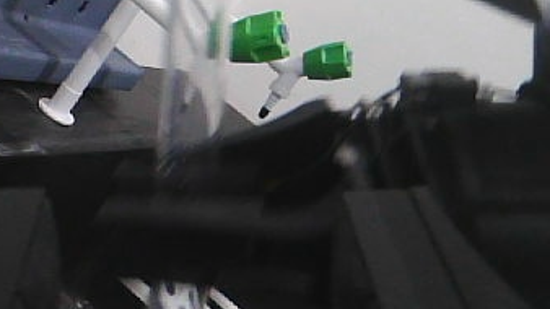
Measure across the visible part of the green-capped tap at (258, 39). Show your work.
True size ≈ 4.0 cm
Opposite edges: (256, 15), (260, 62)
Size in the image = √((260 − 256)² + (62 − 15)²) = 47 px
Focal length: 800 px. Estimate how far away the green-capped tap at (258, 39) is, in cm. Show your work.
Distance from the camera = focal length × true size / size in the image = 800 × 4.0 / 47 = 68.1 cm
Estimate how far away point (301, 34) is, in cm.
144.6
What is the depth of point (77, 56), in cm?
94.6
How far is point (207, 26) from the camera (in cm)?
19.1
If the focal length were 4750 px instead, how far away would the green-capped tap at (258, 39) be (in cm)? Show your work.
Distance from the camera = focal length × true size / size in the image = 4750 × 4.0 / 47 = 404.3 cm
